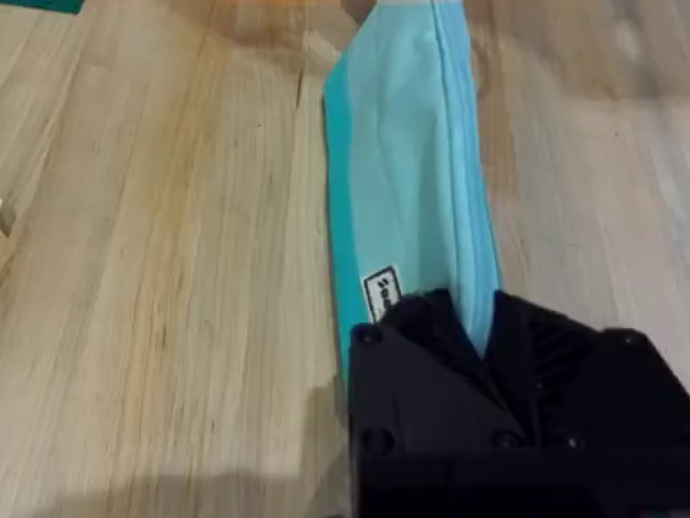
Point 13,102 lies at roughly 0.307 metres from the camera.
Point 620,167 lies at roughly 0.330 metres from the camera.
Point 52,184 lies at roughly 0.285 metres from the camera.
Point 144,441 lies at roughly 0.234 metres from the camera.
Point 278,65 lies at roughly 0.339 metres from the camera.
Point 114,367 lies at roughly 0.247 metres from the camera.
